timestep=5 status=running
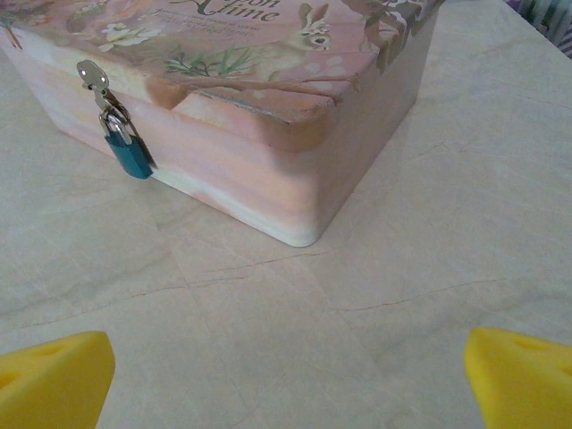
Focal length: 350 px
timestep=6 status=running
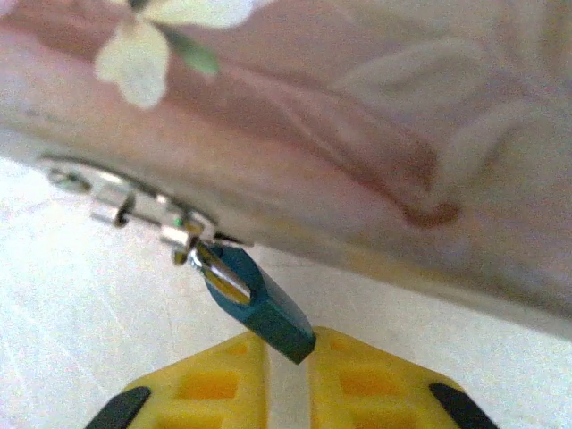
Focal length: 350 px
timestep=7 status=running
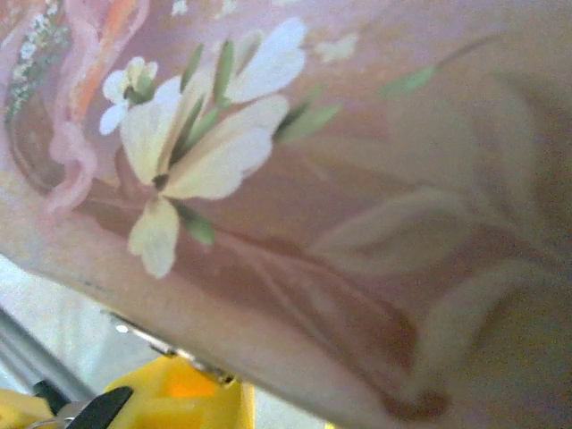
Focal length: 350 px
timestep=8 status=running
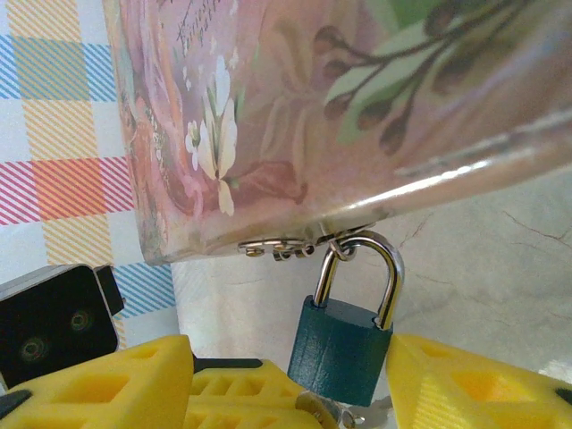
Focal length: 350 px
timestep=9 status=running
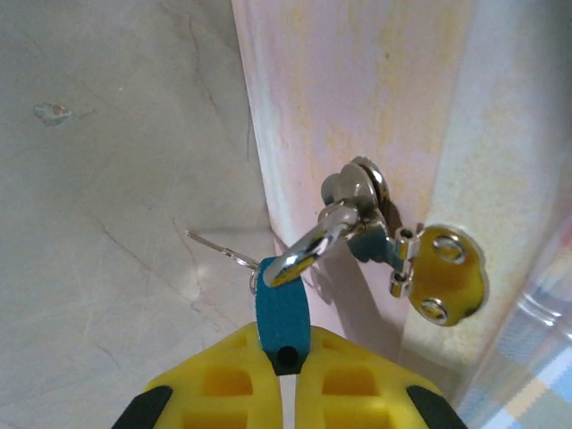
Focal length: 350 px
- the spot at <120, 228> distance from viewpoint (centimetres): 10.6
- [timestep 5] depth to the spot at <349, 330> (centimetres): 16.2
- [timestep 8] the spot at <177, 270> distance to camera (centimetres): 50.7
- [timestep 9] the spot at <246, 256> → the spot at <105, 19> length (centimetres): 8.7
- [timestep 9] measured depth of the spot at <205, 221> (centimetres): 12.1
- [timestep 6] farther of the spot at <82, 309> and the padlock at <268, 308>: spot at <82, 309>
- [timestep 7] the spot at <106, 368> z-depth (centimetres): 33.3
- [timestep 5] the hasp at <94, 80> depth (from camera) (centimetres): 17.6
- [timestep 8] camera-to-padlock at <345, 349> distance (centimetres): 9.1
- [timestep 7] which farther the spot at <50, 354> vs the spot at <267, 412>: spot at <50, 354>
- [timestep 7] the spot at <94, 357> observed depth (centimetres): 34.4
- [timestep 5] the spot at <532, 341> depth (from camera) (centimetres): 8.2
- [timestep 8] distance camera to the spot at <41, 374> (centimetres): 12.2
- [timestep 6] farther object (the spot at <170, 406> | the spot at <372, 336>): spot at <372, 336>
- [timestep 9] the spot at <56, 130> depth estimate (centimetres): 8.4
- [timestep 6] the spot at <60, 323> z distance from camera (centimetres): 12.1
